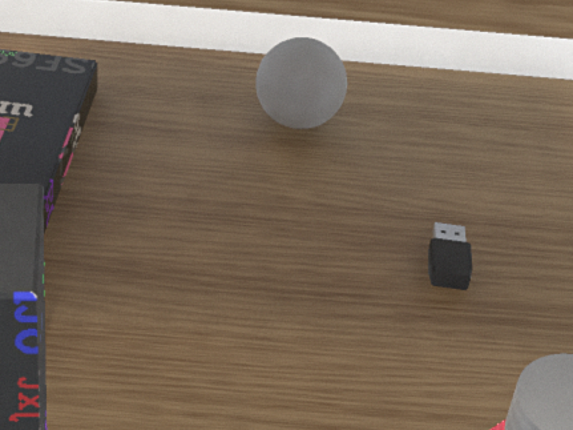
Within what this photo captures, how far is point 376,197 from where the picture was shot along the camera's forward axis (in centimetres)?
50.0

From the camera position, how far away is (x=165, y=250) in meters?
0.457

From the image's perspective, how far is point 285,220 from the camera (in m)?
0.481

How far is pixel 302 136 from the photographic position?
0.531 metres

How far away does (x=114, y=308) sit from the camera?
1.407 ft

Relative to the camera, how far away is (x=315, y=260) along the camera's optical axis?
463 millimetres

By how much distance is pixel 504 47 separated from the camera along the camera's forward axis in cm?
63.8

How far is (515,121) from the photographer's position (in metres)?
0.559

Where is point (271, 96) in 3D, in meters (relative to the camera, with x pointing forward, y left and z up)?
(0.514, 0.006, 0.050)

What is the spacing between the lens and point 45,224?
0.458 metres

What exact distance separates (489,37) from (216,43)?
14.7 centimetres

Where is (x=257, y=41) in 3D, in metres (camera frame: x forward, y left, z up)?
(0.616, 0.015, 0.088)

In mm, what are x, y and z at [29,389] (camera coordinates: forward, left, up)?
(229, 49, -33)
